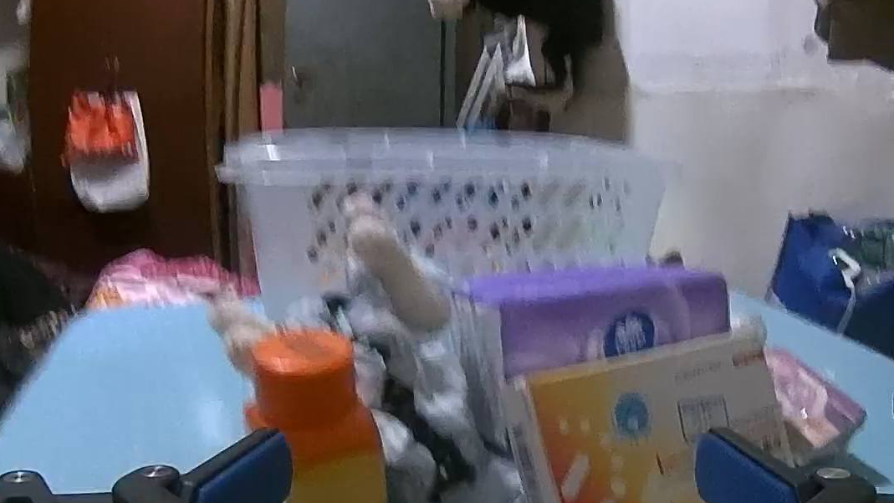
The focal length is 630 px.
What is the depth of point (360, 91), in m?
2.765
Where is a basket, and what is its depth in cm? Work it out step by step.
Pixel: (476, 201)
Endpoints: (250, 225), (661, 168)
Apparent size = √((661 − 250)² + (225 − 168)²) = 415 px
Actual size ≈ 24.8 cm
Distance from the camera = focal length × actual size / apparent size = 630 × 24.8 / 415 = 37.6 cm
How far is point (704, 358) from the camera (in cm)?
24.7
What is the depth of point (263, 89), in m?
2.672
